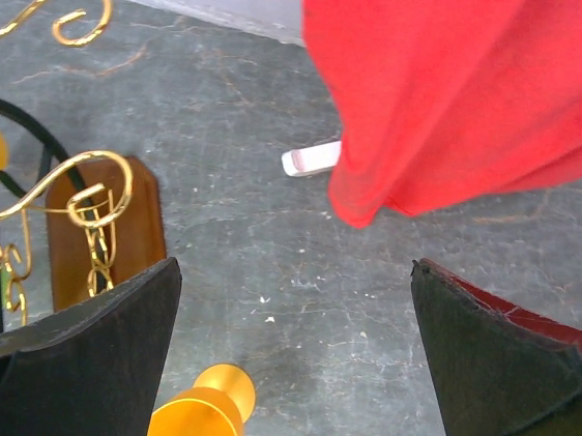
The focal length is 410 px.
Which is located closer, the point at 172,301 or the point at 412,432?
the point at 172,301

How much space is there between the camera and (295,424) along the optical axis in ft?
1.50

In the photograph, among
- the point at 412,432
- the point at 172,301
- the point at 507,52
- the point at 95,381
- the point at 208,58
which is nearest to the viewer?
the point at 95,381

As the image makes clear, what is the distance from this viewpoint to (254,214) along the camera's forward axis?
0.50 metres

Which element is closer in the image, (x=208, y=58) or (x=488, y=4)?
(x=488, y=4)

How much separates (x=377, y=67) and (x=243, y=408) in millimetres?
405

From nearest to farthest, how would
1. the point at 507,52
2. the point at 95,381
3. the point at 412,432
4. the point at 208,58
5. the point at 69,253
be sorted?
the point at 95,381, the point at 507,52, the point at 412,432, the point at 69,253, the point at 208,58

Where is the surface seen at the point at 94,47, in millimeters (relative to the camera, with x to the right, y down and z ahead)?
(-260, -227, 542)

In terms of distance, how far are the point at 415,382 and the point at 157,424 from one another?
11.65 inches

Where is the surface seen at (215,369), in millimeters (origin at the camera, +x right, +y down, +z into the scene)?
(-87, 176, 468)

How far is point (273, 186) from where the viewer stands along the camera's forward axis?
0.51m

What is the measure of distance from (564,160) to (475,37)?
0.740ft

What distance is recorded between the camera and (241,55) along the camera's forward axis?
0.54m

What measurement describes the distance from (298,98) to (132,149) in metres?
0.22

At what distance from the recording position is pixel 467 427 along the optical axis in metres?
0.10

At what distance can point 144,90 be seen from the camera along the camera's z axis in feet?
1.74

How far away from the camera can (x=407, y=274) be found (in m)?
0.48

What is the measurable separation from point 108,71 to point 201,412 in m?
0.44

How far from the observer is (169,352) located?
18.65 inches

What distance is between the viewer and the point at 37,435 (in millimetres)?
70

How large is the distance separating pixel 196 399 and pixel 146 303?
8.97 inches

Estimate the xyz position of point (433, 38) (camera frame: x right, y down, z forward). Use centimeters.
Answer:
(6.4, -8.0, 18.0)

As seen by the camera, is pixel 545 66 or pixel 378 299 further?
pixel 378 299
